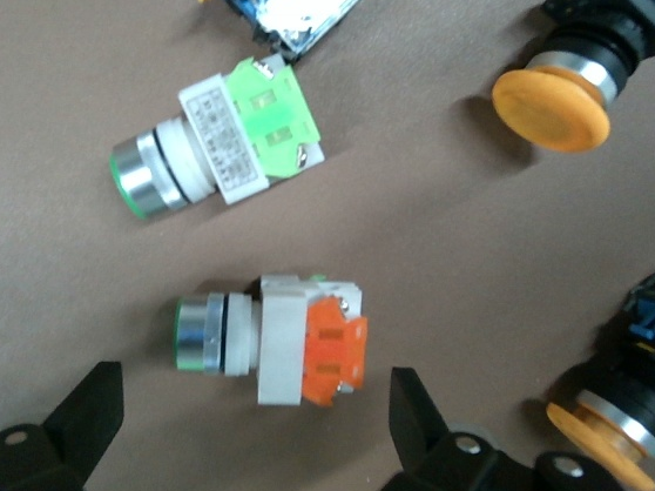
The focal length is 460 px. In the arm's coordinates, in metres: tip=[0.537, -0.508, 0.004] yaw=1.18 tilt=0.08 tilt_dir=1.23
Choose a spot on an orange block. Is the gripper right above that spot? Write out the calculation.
Orange block: at (282, 341)
Where the gripper would land: (256, 381)
Gap right in the picture ~ 0.009 m
Gap up in the picture ~ 0.026 m
Picture right, in the arm's axes = (cos(yaw), sin(yaw)) = (cos(1.18), sin(1.18)) = (0.381, 0.925)
Picture up, in the arm's axes = (-sin(yaw), cos(yaw)) = (-0.925, 0.381)
Move = gap right * picture right + gap up * picture up = 0.009 * (0.381, 0.925) + 0.026 * (-0.925, 0.381) = (-0.021, 0.018) m
Goal = tip + move = (0.537, -0.508) + (-0.021, 0.018) = (0.516, -0.490) m
Distance to move = sqrt((-0.021)**2 + 0.018**2) = 0.028 m
Lined up (within 0.02 m)? 0.028 >= 0.02, so no
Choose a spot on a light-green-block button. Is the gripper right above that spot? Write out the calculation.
Light-green-block button: at (222, 140)
Where the gripper would land: (256, 381)
Gap right in the picture ~ -0.008 m
Gap up in the picture ~ 0.088 m
Picture right, in the arm's axes = (cos(yaw), sin(yaw)) = (cos(1.18), sin(1.18)) = (0.381, 0.925)
Picture up, in the arm's axes = (-sin(yaw), cos(yaw)) = (-0.925, 0.381)
Move = gap right * picture right + gap up * picture up = -0.008 * (0.381, 0.925) + 0.088 * (-0.925, 0.381) = (-0.084, 0.026) m
Goal = tip + move = (0.537, -0.508) + (-0.084, 0.026) = (0.453, -0.482) m
Distance to move = sqrt((-0.084)**2 + 0.026**2) = 0.088 m
Lined up (within 0.02 m)? 0.088 >= 0.02, so no
